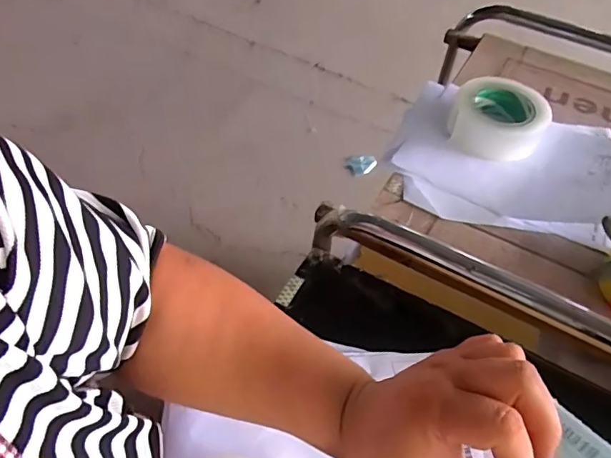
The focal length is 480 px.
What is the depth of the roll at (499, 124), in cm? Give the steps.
Endpoints: (447, 122), (552, 121)
Actual size: about 14.6 cm
Apparent size = sqrt((552 - 447)^2 + (122 - 121)^2) = 105 px
Depth = focal length * actual size / apparent size = 480 * 14.6 / 105 = 66.7 cm
